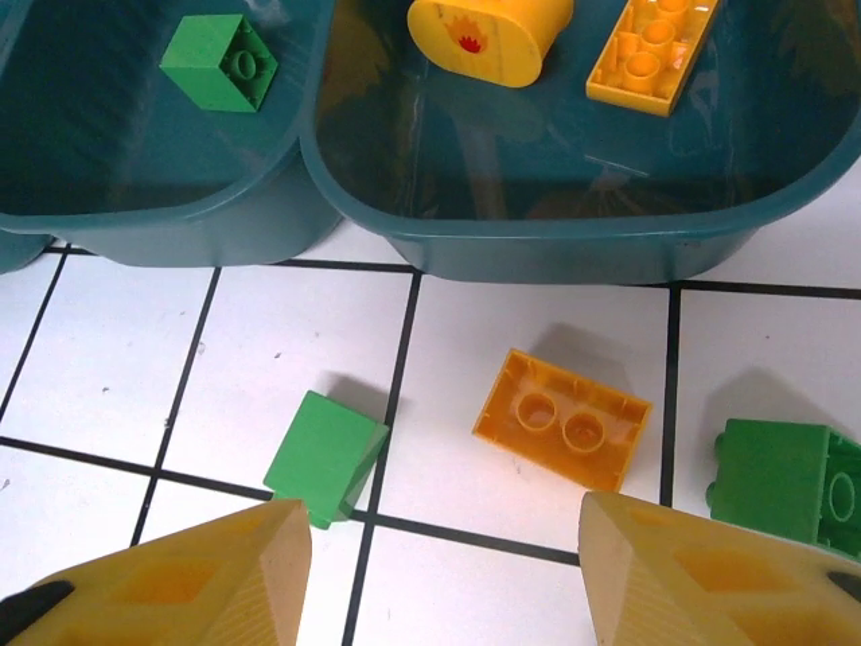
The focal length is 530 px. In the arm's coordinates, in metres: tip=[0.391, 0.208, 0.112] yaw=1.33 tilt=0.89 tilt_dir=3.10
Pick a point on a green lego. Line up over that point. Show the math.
Green lego: at (222, 61)
Going straight down, the gripper lands at: (513, 537)
Gap right in the image ≈ -0.113 m
Gap up in the image ≈ 0.207 m
Image right, in the arm's axes = (cos(yaw), sin(yaw)) = (cos(1.33), sin(1.33)) = (0.238, 0.971)
Image up, in the arm's axes = (-sin(yaw), cos(yaw)) = (-0.971, 0.238)
Move = gap right × image right + gap up × image up = -0.113 × (0.238, 0.971) + 0.207 × (-0.971, 0.238) = (-0.228, -0.060) m
Goal = tip + move = (0.391, 0.208) + (-0.228, -0.060) = (0.163, 0.148) m
Length of the move = √((-0.228)² + (-0.060)²) = 0.236 m
Lined up before moving (within 0.02 m)? 0.236 ≥ 0.02, so no
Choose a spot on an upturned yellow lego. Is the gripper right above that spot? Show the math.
Upturned yellow lego: at (564, 417)
Going straight down, the gripper lands at: (513, 537)
Gap right in the image ≈ 0.021 m
Gap up in the image ≈ 0.034 m
Image right, in the arm's axes = (cos(yaw), sin(yaw)) = (cos(1.33), sin(1.33)) = (0.238, 0.971)
Image up, in the arm's axes = (-sin(yaw), cos(yaw)) = (-0.971, 0.238)
Move = gap right × image right + gap up × image up = 0.021 × (0.238, 0.971) + 0.034 × (-0.971, 0.238) = (-0.028, 0.028) m
Goal = tip + move = (0.391, 0.208) + (-0.028, 0.028) = (0.363, 0.236) m
Length of the move = √((-0.028)² + 0.028²) = 0.040 m
Lined up (within 0.02 m)? 0.040 ≥ 0.02, so no
